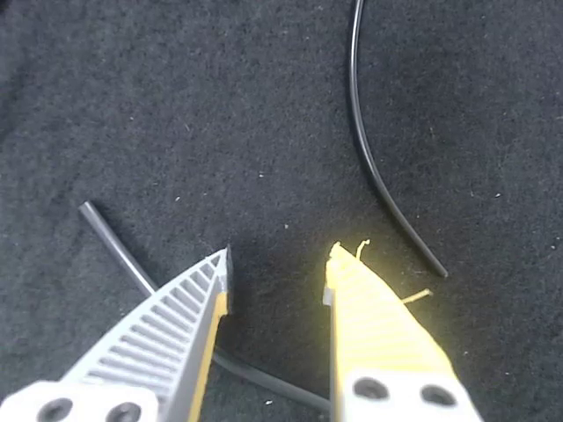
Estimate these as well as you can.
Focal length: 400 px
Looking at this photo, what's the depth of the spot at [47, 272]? 12.3 cm
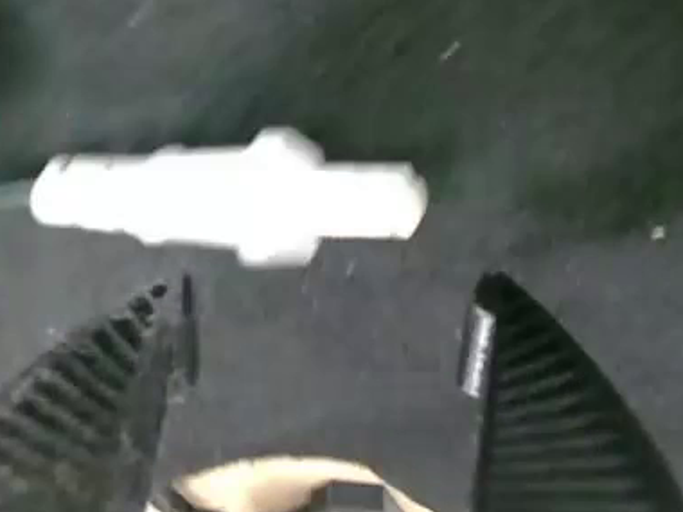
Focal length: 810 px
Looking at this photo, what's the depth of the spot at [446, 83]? 10.8 cm
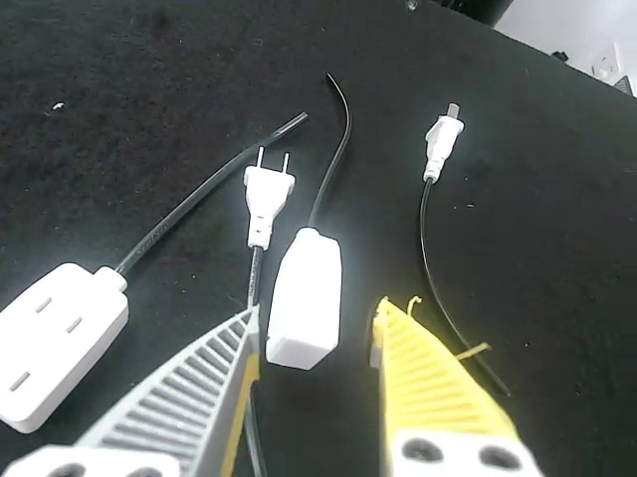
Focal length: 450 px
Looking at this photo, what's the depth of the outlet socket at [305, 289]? 17.8 cm
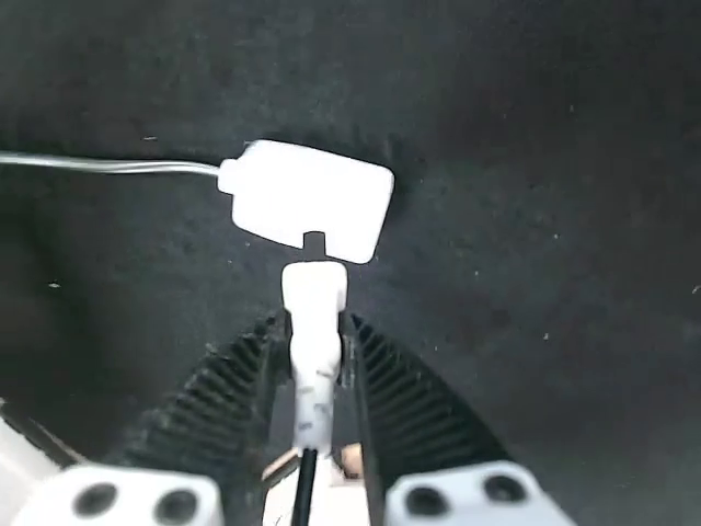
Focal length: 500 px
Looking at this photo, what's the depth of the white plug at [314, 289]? 12.5 cm
